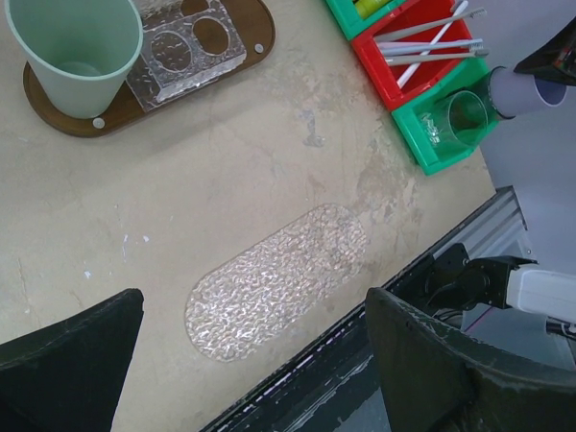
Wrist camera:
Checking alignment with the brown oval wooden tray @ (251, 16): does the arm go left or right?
left
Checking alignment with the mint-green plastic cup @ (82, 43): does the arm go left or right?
left
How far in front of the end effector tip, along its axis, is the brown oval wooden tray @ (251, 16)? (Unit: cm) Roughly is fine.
approx. 44cm
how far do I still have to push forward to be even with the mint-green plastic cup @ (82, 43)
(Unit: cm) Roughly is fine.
approx. 29cm
